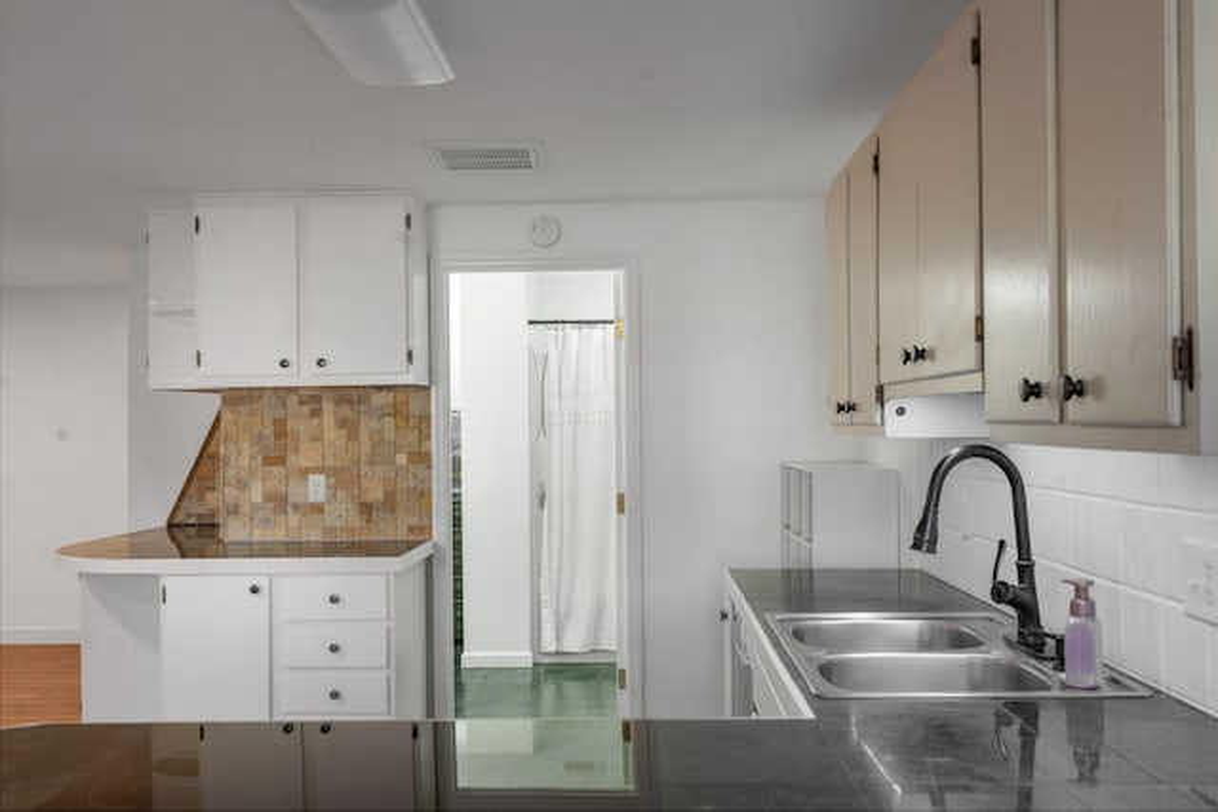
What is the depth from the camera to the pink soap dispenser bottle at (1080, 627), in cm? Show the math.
Edge pixels: (1082, 578), (1082, 689)
True size across the view: about 19.8 cm
Size in the image = 689 - 578 = 111 px
Focal length: about 890 px
Depth = focal length * true size / size in the image = 890 * 19.8 / 111 = 158.8 cm
